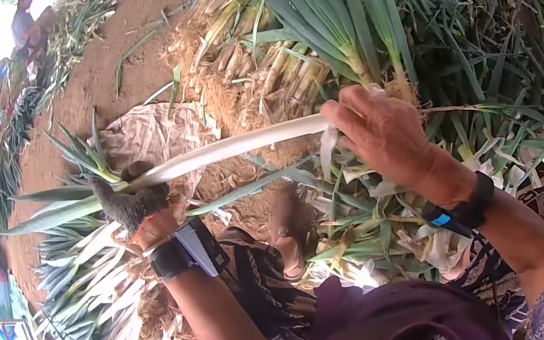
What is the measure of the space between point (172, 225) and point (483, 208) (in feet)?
1.139

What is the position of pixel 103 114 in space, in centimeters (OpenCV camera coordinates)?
(-91.9, -28.4, 121.7)

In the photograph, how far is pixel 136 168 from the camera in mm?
319

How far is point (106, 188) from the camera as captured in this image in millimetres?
306

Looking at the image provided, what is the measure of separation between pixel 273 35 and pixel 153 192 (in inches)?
19.91

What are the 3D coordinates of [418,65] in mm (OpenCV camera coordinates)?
(432, -324, 684)

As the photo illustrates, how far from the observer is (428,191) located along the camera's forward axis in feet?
0.786

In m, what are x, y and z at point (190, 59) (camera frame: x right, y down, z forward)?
(-0.269, -0.340, 0.777)

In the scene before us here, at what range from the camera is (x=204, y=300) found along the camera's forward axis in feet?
0.945

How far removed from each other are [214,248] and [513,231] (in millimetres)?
325

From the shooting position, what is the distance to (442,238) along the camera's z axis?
0.483 m

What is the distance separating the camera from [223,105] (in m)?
0.786

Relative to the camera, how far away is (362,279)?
23.70 inches

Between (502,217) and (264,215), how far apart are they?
650 millimetres

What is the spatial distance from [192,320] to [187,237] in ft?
0.330

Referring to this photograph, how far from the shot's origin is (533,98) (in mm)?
536

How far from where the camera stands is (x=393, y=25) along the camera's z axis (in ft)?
1.677

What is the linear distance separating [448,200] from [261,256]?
0.295 meters
